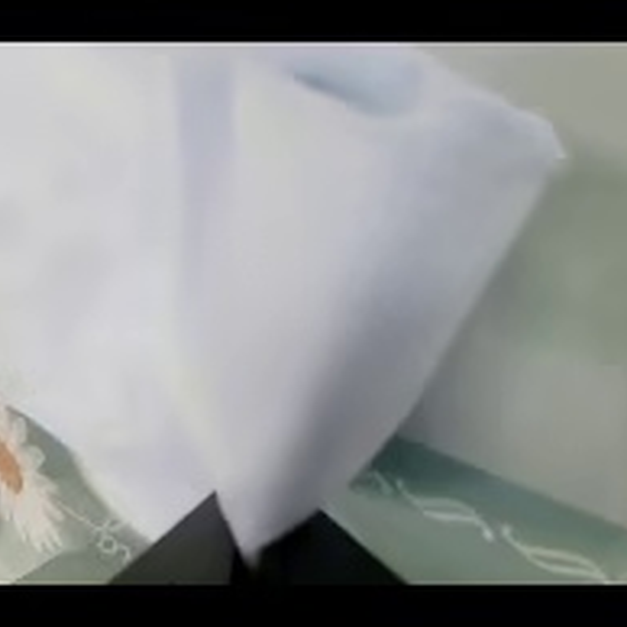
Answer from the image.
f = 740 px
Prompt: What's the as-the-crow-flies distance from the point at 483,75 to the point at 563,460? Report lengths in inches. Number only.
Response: 3.6

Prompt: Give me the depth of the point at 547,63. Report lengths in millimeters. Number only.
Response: 150

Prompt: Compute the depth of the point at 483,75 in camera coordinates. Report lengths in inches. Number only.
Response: 6.2

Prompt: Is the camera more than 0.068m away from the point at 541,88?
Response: yes

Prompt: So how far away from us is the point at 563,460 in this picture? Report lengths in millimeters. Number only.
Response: 184

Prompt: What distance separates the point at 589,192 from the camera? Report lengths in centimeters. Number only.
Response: 15.5

